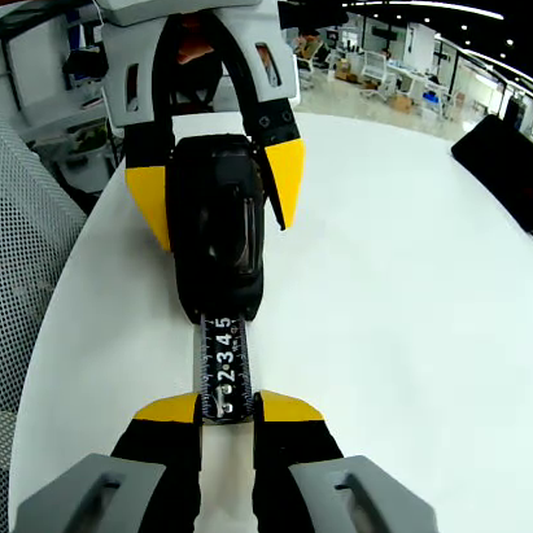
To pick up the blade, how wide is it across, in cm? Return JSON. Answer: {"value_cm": 2.2}
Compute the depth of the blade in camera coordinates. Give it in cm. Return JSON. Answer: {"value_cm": 12.8}
